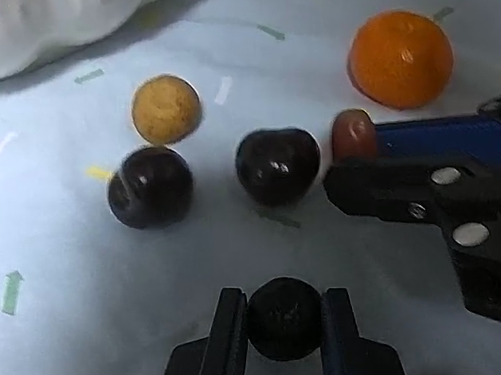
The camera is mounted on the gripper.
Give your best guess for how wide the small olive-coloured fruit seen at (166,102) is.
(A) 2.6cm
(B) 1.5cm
(A) 2.6cm
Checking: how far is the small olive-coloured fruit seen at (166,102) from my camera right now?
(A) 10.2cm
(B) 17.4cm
(B) 17.4cm
